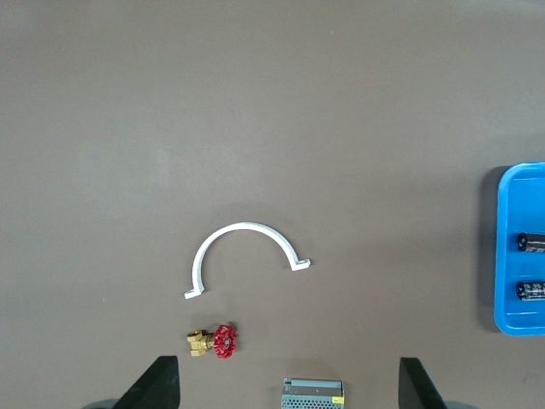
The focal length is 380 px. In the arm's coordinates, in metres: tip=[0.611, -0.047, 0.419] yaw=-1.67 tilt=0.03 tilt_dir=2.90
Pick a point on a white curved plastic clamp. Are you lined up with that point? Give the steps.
White curved plastic clamp: at (297, 265)
Spot straight below the gripper: (307, 242)
Gap right in the image ≈ -0.016 m
Gap up in the image ≈ -0.031 m
Image right, in the arm's axes = (cos(yaw), sin(yaw)) = (cos(-1.67), sin(-1.67)) = (-0.099, -0.995)
Image up, in the arm's axes = (-sin(yaw), cos(yaw)) = (0.995, -0.099)
Move = gap right × image right + gap up × image up = -0.016 × (-0.099, -0.995) + (-0.031) × (0.995, -0.099) = (-0.029, 0.019) m
Goal = tip + move = (0.611, -0.047) + (-0.029, 0.019) = (0.582, -0.028) m
Length of the move = √((-0.029)² + 0.019²) = 0.035 m
Lined up (within 0.02 m)? 0.035 ≥ 0.02, so no
